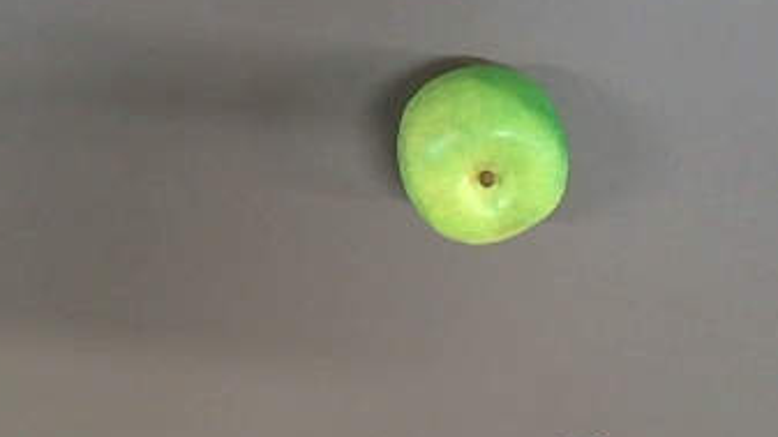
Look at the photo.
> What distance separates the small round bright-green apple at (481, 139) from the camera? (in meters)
Its depth is about 0.394m.
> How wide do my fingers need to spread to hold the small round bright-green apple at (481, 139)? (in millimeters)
Probably around 76mm.
